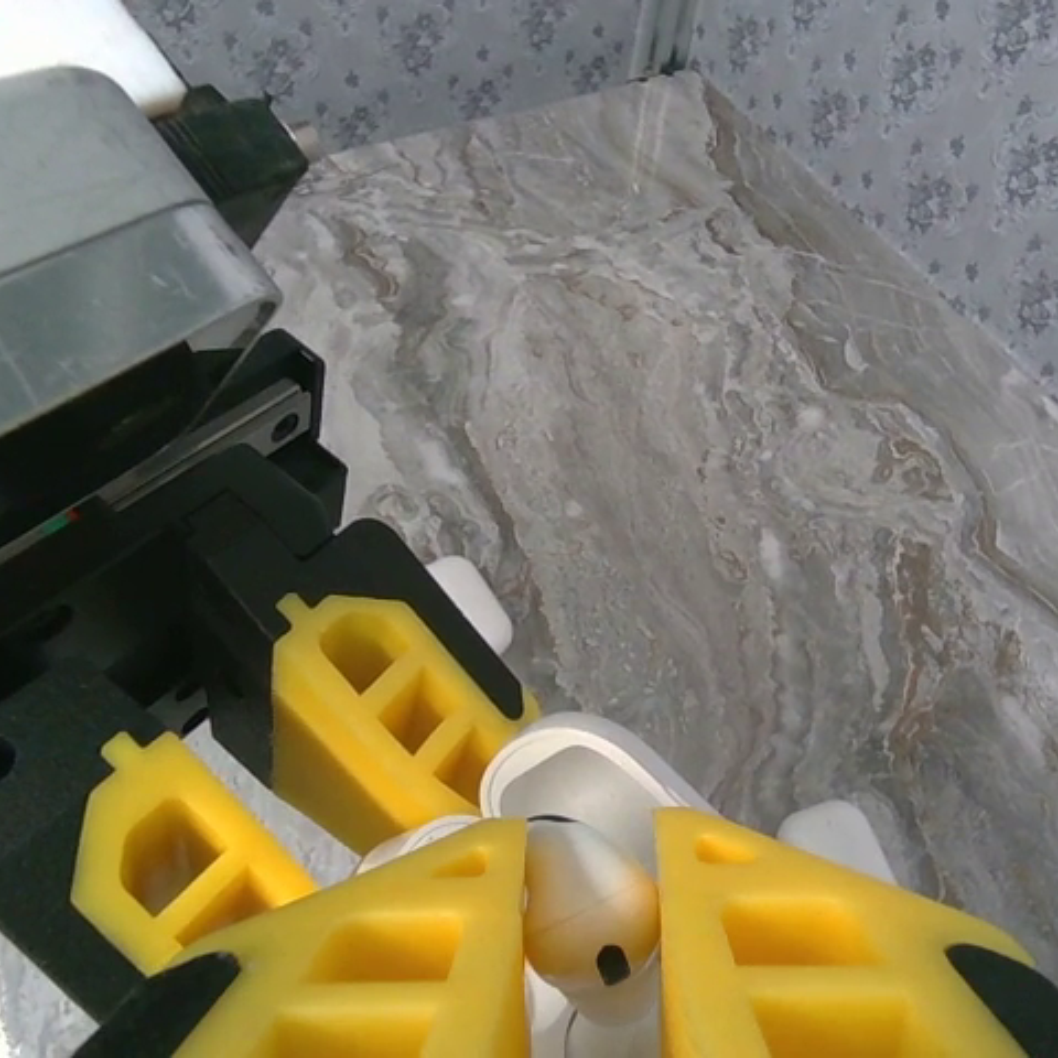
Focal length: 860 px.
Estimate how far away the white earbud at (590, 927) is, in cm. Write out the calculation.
True span ≈ 1.8 cm
Endpoints: (588, 1014), (594, 829)
Apparent span = √((594 − 588)² + (1014 − 829)²) = 185 px
Depth = focal length × true span / apparent span = 860 × 1.8 / 185 = 8.4 cm
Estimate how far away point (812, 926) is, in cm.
7.2
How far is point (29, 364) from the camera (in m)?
0.059
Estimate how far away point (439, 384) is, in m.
0.527
